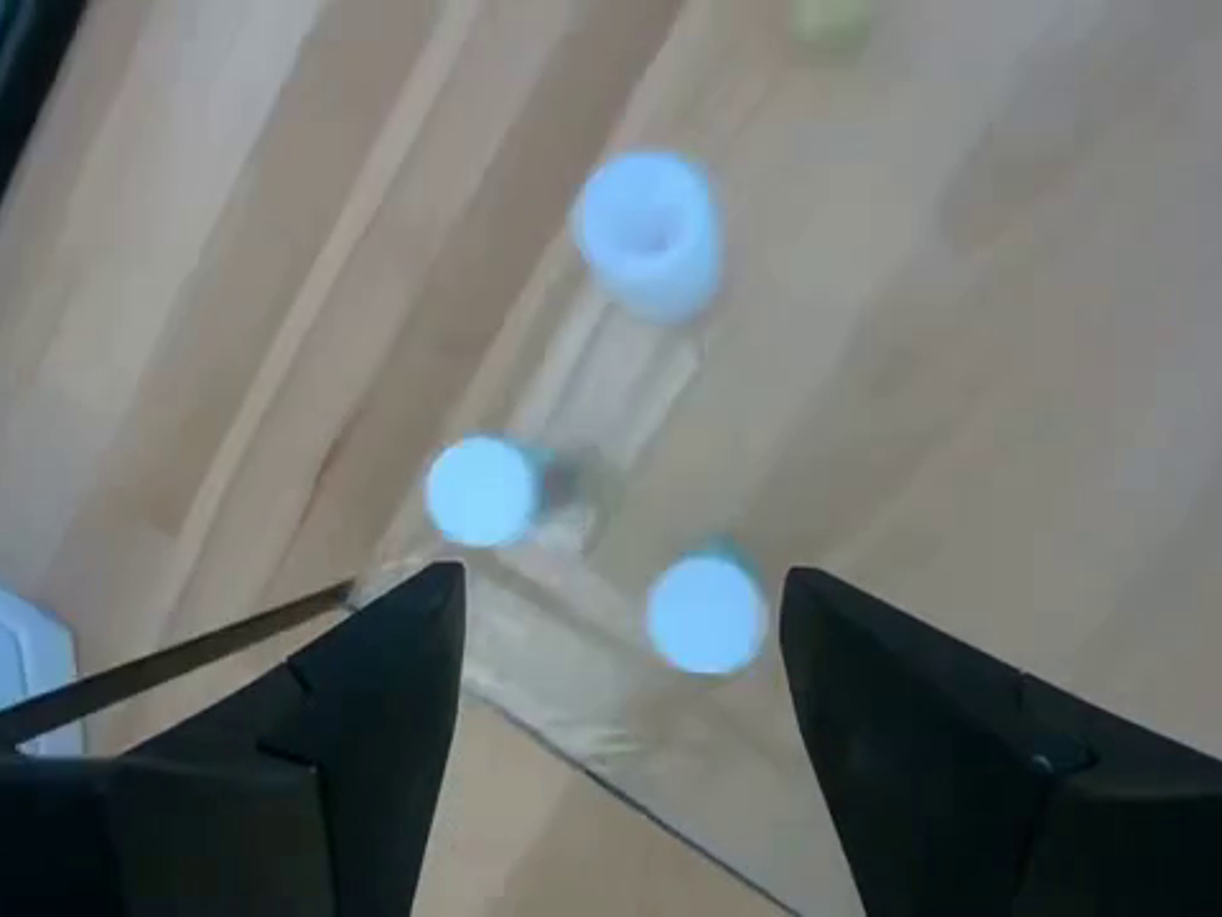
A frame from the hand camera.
Prompt: What's the distance to the white cap near (484, 497) from the camera position in meters? Use a full sentence.
Response: The camera depth at the white cap near (484, 497) is 0.199 meters.

Prompt: With the gripper opened to 0.01 meters, will the white cap near (484, 497) fit between the fingers? (yes/no)
Response: No.

